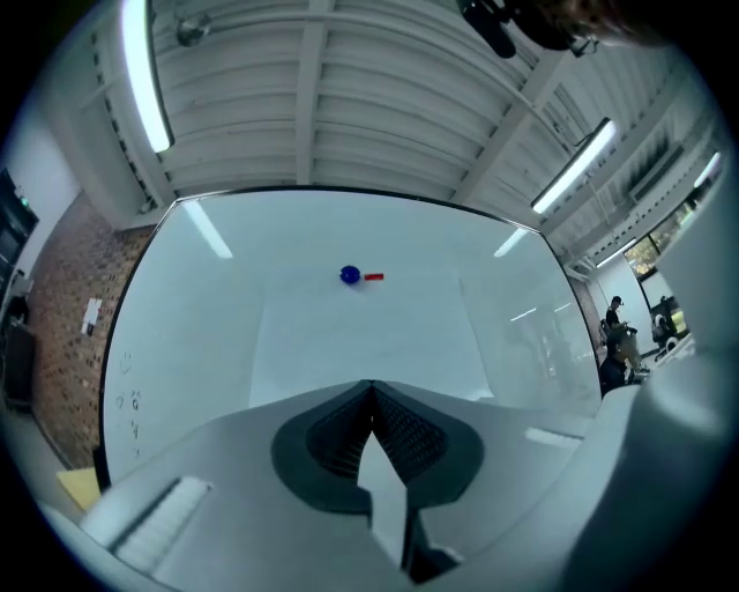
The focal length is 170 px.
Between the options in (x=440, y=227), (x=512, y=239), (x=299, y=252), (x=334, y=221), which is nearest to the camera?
(x=299, y=252)

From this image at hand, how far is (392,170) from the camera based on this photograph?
1.319m

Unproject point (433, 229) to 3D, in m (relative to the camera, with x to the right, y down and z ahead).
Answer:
(0.125, -0.127, 0.319)

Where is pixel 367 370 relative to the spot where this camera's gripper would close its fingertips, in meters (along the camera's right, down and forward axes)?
(-0.010, 0.033, 0.079)

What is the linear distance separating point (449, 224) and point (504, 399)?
1.099 ft

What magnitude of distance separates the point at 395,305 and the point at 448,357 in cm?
10.0

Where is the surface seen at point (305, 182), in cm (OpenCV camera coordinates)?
(-53.2, -92.8, 124.6)

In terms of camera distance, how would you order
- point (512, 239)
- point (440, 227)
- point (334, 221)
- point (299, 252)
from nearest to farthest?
point (299, 252), point (334, 221), point (440, 227), point (512, 239)

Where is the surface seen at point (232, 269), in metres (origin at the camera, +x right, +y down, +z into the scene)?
(-0.198, -0.035, 0.212)

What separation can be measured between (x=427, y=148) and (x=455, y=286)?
58.72 inches

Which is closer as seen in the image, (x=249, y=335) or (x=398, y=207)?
(x=249, y=335)

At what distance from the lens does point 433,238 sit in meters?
0.307

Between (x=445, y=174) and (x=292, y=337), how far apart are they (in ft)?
5.909

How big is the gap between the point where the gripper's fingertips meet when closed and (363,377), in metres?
0.086

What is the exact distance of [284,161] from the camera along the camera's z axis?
1.141 metres

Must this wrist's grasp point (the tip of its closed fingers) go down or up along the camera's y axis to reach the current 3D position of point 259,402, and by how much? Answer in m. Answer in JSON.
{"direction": "down", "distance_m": 0.063}

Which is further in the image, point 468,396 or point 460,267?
point 460,267

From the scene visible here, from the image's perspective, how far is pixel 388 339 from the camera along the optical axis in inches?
8.26

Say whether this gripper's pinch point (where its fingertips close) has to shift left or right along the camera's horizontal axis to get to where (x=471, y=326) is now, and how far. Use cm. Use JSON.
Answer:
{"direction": "right", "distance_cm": 14.6}

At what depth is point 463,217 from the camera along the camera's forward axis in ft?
1.182

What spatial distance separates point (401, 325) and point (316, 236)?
186mm

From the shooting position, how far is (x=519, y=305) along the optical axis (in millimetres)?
281

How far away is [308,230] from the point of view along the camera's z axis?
265mm

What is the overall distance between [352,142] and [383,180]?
438mm

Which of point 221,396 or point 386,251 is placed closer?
point 221,396

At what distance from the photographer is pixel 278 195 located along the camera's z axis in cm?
29.4

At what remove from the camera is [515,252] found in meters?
0.355
